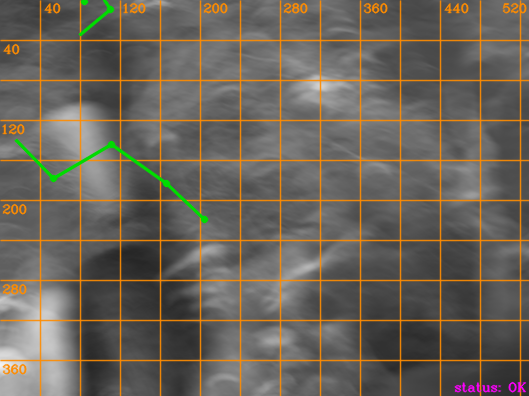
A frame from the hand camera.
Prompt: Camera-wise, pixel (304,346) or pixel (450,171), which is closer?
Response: pixel (304,346)

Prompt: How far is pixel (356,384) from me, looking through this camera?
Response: 21.9cm

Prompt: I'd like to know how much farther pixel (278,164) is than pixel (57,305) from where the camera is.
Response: 6.7cm

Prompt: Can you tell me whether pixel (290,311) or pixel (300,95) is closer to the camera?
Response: pixel (290,311)

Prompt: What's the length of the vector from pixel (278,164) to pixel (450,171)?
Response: 11.2cm

